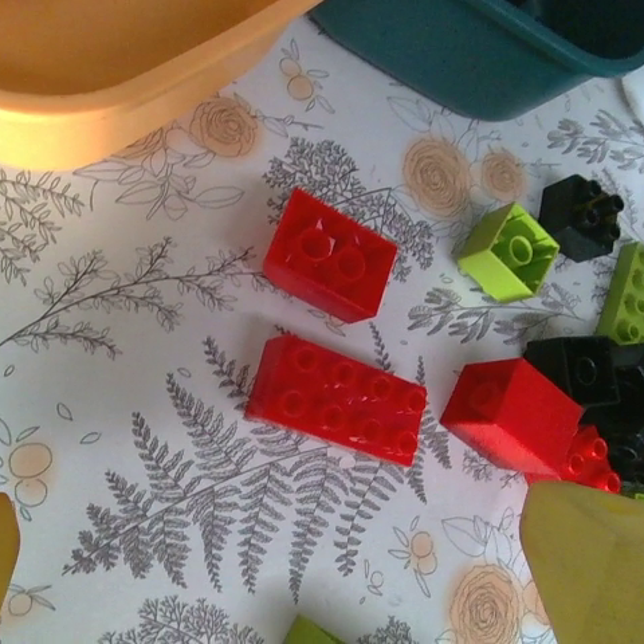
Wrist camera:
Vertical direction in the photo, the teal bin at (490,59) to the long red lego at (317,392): down.
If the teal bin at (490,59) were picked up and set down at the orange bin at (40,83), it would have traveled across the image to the left.
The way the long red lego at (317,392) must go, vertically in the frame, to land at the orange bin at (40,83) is up.
